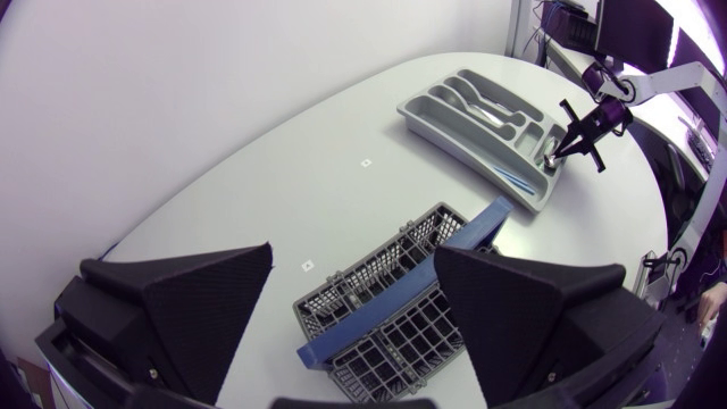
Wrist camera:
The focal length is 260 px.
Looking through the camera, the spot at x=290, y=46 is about 53.4cm away.
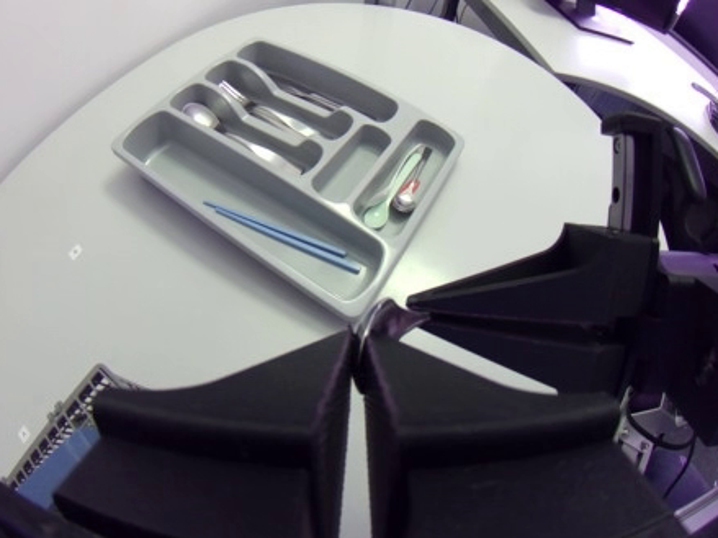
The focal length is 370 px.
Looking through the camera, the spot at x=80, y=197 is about 38.8cm away.
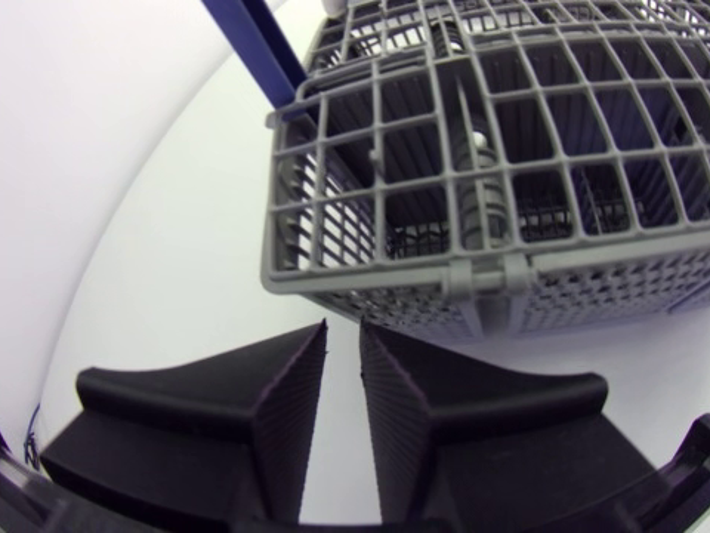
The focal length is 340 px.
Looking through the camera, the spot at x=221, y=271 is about 27.0cm away.
